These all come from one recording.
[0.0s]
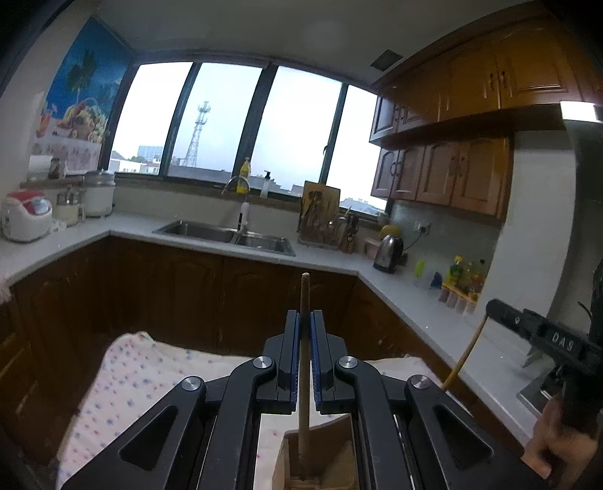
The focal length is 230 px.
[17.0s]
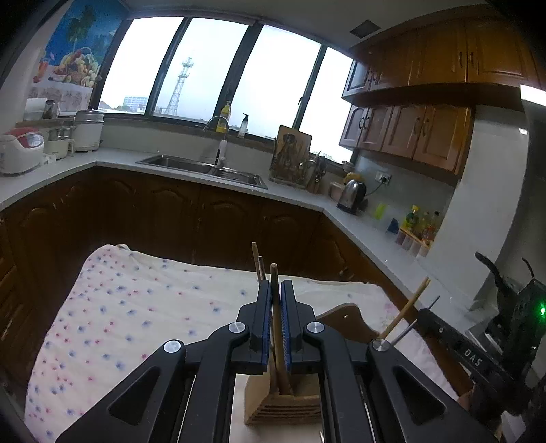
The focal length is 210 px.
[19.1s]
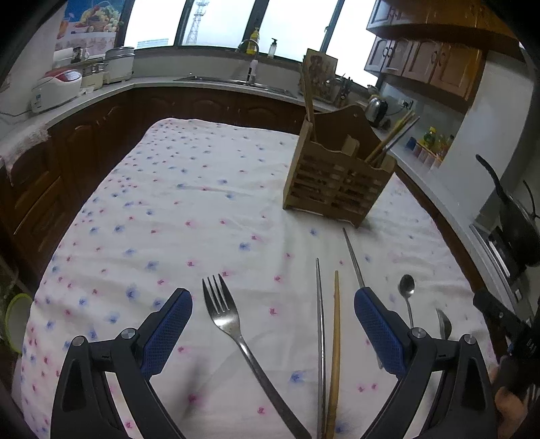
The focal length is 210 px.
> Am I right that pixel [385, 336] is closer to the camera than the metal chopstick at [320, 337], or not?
Yes.
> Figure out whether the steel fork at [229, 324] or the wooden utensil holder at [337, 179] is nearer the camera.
The steel fork.
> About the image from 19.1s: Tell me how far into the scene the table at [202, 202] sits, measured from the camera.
30 cm.
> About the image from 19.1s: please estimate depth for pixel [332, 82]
131 cm.
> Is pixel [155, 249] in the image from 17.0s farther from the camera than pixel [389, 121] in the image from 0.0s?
No.
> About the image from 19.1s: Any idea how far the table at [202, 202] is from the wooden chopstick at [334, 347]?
26 cm.
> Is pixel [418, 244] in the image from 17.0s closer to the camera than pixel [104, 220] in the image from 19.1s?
No.
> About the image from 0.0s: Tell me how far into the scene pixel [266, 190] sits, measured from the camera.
164 cm.
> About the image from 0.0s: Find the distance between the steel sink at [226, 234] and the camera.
146 cm.
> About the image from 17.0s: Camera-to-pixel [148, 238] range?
108 cm.
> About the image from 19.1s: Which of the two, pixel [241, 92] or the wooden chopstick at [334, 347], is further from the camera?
Pixel [241, 92].
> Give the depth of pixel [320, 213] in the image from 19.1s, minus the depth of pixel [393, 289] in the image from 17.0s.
-29 cm.
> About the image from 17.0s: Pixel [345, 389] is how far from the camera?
4 cm.
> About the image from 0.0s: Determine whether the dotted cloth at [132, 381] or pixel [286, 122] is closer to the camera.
The dotted cloth at [132, 381].
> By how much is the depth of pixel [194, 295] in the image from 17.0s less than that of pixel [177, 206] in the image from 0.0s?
115 cm.
